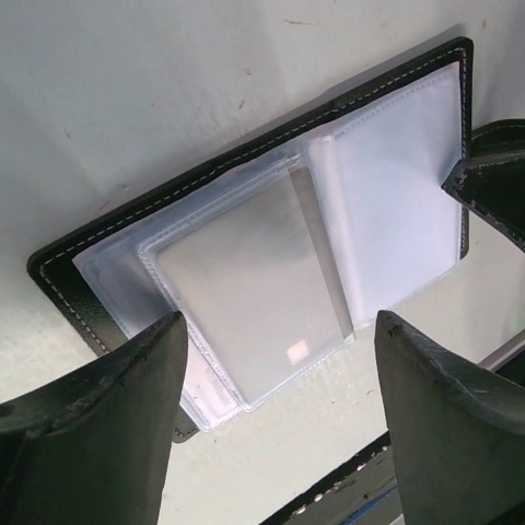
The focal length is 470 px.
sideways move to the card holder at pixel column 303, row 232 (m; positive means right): 0.008
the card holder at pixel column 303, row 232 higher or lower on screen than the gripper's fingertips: higher
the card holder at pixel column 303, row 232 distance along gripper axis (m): 0.031
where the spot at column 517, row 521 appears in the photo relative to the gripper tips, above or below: below
